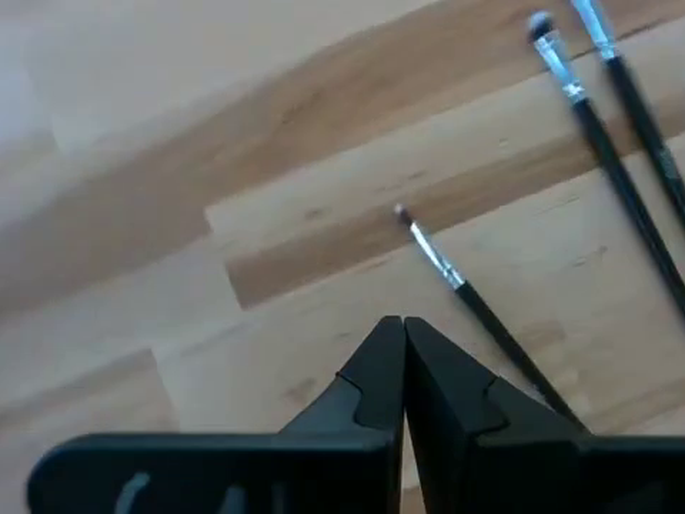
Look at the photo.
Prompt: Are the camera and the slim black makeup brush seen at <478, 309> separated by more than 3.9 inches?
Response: Yes

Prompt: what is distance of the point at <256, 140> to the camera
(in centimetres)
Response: 18.8 centimetres

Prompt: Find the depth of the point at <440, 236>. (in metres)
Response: 0.182 metres

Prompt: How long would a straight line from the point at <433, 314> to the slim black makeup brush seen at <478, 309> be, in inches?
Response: 0.7 inches

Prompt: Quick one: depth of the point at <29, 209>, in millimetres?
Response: 192 millimetres

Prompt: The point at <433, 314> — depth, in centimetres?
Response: 18.1 centimetres

